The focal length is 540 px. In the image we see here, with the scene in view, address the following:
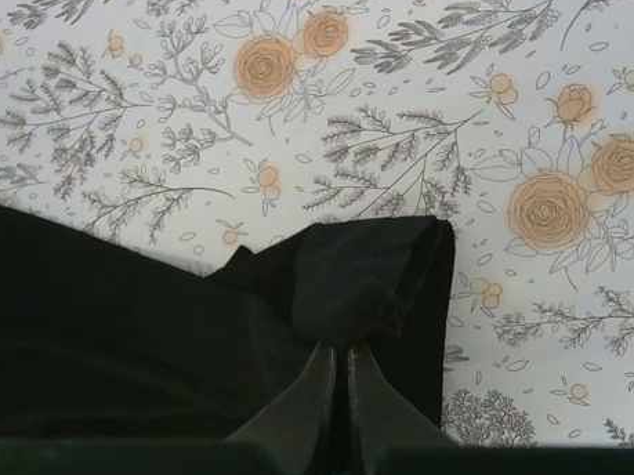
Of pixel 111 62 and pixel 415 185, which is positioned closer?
pixel 415 185

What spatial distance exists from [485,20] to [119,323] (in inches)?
10.82

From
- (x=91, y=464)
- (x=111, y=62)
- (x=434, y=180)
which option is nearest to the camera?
(x=91, y=464)

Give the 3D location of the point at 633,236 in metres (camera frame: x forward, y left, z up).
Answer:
(0.258, -0.156, 0.001)

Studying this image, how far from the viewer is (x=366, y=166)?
0.305 meters

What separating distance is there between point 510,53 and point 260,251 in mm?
174

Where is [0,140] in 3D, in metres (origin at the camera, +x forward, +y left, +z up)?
(0.391, 0.218, 0.067)

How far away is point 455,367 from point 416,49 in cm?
17.4

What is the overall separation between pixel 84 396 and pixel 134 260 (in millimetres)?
89

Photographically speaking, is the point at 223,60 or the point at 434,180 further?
the point at 223,60

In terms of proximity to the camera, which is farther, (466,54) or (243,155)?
(243,155)

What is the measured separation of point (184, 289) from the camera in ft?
1.074

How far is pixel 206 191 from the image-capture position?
33.6cm

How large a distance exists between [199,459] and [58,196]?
378 mm

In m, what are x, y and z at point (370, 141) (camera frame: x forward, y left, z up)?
(0.306, -0.030, 0.053)

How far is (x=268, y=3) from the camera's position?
333 millimetres

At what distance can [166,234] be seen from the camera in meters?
0.343

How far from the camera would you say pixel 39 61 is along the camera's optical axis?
385 millimetres

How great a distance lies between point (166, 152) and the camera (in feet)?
1.140

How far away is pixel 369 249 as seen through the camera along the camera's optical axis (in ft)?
0.936

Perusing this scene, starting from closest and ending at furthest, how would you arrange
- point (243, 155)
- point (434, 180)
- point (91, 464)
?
point (91, 464), point (434, 180), point (243, 155)

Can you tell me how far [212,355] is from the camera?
1.040 ft

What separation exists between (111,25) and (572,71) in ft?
0.933
